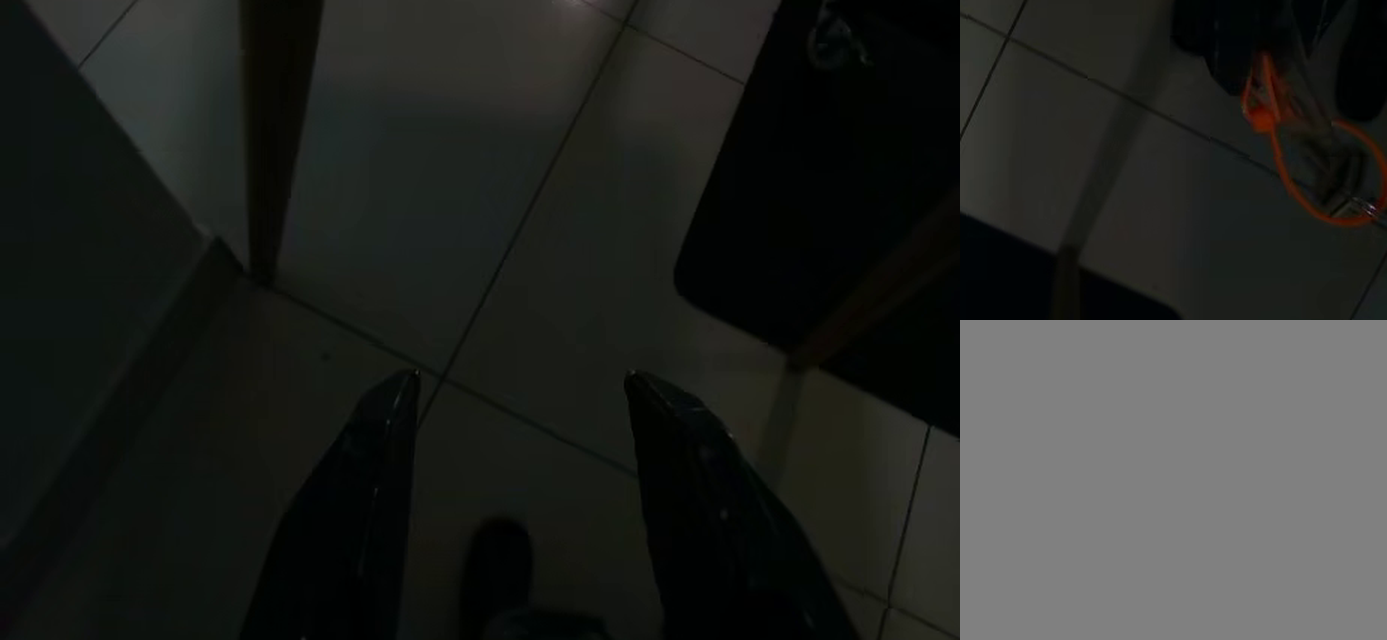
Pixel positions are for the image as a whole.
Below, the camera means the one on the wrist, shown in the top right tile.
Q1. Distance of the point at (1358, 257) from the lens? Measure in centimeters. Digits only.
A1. 68.7

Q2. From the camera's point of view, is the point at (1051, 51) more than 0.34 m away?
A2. Yes.

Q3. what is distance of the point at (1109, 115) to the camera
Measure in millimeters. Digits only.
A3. 717

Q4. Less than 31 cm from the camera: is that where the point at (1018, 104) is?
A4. No.

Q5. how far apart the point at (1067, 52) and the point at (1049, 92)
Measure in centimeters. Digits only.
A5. 6.3

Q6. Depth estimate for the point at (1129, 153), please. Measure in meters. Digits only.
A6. 0.709

